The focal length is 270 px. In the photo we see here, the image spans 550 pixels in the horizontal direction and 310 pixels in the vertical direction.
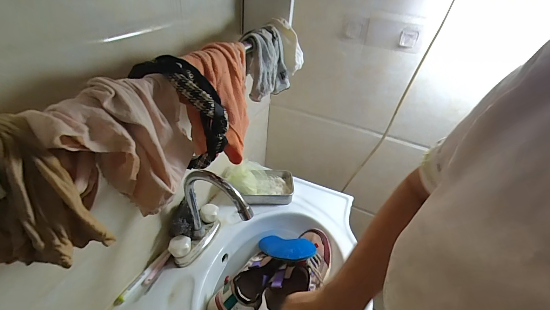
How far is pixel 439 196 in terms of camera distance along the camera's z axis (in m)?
0.24

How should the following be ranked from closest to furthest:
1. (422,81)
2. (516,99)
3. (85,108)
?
(516,99) → (85,108) → (422,81)

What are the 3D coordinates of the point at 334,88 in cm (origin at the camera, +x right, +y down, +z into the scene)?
(16.7, -18.5, 77.0)

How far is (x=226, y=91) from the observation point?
1.270 ft

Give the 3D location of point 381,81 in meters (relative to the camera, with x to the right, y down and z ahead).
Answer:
(0.268, -0.184, 0.691)

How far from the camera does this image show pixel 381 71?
2.233 feet

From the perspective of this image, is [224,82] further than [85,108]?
Yes

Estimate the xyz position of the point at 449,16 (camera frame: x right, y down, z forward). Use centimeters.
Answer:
(33.4, -26.5, 52.6)

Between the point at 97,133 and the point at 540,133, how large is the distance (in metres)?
0.32

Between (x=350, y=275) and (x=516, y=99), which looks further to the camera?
(x=350, y=275)

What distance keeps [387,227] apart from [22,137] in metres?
0.38

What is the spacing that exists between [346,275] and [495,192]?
8.51 inches

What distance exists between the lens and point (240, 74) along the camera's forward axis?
41.2cm

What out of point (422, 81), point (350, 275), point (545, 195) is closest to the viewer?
point (545, 195)

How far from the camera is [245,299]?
1.578ft

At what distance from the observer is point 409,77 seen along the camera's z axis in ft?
2.15

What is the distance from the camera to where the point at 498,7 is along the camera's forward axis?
0.55m

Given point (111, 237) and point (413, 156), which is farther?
point (413, 156)

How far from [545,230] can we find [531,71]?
0.357ft

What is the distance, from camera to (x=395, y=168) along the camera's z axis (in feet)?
3.01

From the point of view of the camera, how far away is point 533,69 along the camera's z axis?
0.609 feet

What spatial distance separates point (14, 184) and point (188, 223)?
39.7 cm

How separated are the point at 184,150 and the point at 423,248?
0.27 metres
